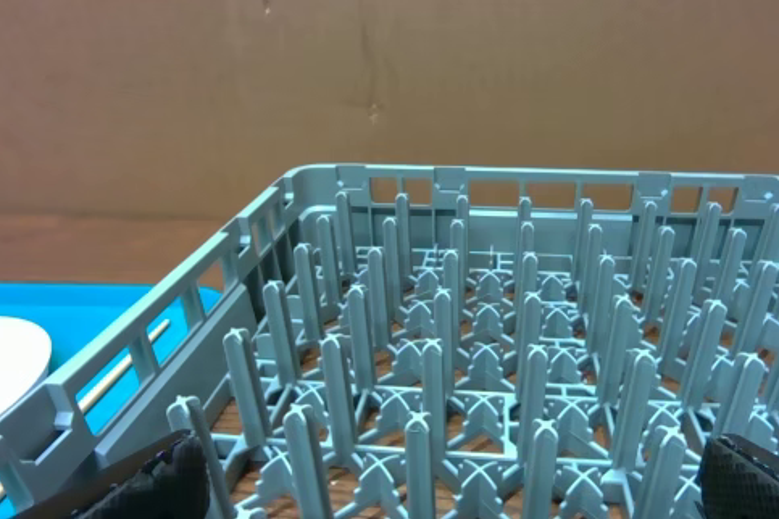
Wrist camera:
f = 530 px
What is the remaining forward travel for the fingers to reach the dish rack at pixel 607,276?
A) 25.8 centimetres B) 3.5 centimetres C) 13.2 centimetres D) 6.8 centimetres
A
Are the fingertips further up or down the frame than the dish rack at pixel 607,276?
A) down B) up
A
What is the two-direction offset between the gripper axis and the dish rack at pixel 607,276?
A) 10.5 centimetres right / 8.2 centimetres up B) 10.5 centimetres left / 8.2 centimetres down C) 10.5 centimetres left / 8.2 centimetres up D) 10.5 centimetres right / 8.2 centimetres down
D
